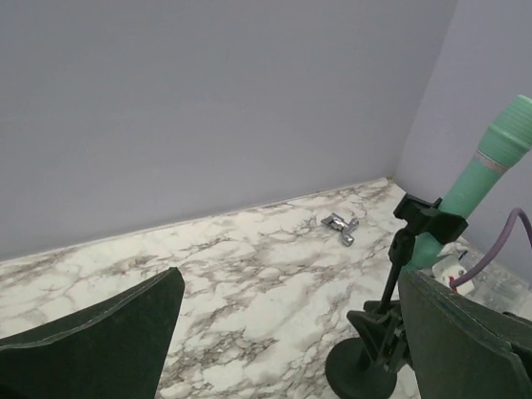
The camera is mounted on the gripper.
Query: side-to-side offset of the green microphone from fingertips
Result: Right 19.5 centimeters.
